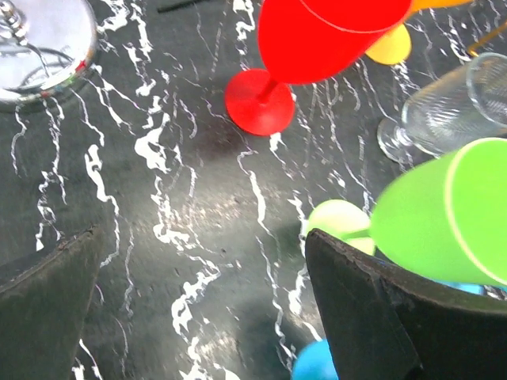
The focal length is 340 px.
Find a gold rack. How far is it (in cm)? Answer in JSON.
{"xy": [494, 33], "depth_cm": 41.8}
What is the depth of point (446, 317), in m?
0.06
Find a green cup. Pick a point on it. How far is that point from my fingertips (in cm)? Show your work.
Where the fingertips would meet: pixel (202, 234), depth ≈ 14.9 cm
Green cup: pixel (441, 219), depth ≈ 17.6 cm
Ahead = object depth - fingertip depth = 17.6 - 14.9 = 2.7 cm
Right of the fingertips ≈ 12.4 cm
Down from the fingertips ≈ -0.4 cm
Distance = sqrt(ahead^2 + right^2 + down^2) = sqrt(2.7^2 + 12.4^2 + (-0.4)^2) = 12.7 cm
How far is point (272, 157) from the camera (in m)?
0.34
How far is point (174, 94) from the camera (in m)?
0.34
